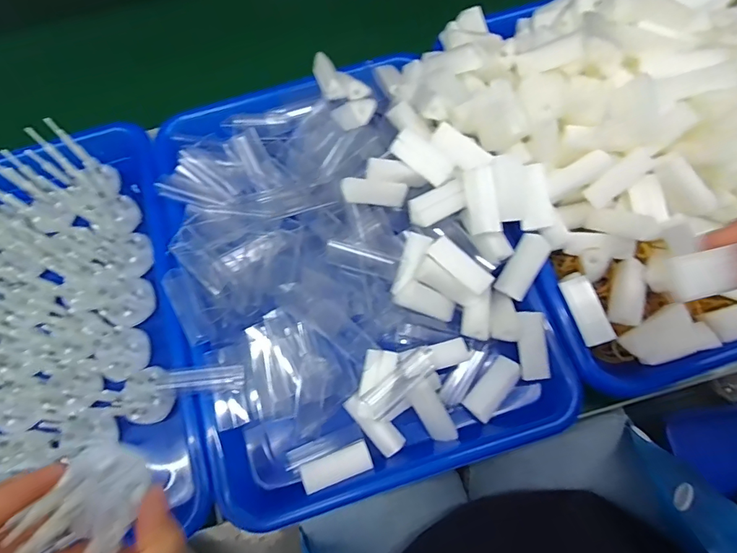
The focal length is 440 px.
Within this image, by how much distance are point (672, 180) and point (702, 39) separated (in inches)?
4.26

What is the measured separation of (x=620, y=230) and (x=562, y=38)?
15.2 cm

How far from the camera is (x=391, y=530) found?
416 mm

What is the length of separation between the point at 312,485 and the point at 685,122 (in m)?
0.34

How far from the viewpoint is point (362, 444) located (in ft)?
0.96

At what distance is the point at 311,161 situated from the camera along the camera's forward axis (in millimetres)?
348

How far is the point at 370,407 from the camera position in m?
0.29

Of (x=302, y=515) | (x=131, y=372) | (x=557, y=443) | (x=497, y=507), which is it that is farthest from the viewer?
(x=557, y=443)

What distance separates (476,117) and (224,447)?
0.937ft

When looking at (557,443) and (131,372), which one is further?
(557,443)

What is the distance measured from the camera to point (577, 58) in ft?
1.06

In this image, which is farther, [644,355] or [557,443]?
[557,443]

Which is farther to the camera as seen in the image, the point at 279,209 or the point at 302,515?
the point at 279,209

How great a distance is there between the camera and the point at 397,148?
12.37 inches

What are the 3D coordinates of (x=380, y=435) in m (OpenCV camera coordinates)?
(0.008, 0.104, 0.290)

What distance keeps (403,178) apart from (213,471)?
234 mm

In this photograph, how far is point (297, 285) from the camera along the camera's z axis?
311 millimetres

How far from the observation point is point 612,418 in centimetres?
45.3

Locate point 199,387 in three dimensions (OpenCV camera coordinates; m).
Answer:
(-0.116, 0.076, 0.299)

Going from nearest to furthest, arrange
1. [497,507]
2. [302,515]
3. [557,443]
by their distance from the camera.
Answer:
[302,515] → [497,507] → [557,443]

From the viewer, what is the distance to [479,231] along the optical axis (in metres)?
0.30

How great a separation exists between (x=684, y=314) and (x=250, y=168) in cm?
33.1

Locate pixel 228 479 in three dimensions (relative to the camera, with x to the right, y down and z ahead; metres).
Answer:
(-0.091, 0.131, 0.282)
